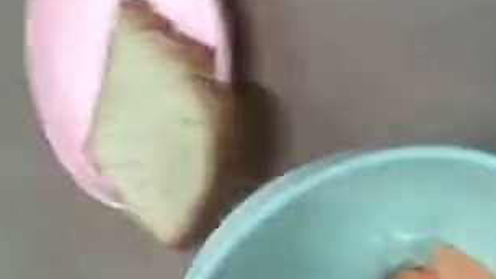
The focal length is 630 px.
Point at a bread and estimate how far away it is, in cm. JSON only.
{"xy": [157, 132], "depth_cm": 35.5}
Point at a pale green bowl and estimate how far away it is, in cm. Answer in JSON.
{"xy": [309, 247], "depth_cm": 17.3}
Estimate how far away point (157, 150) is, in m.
0.355
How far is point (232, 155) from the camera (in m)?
0.323
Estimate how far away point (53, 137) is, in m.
0.468
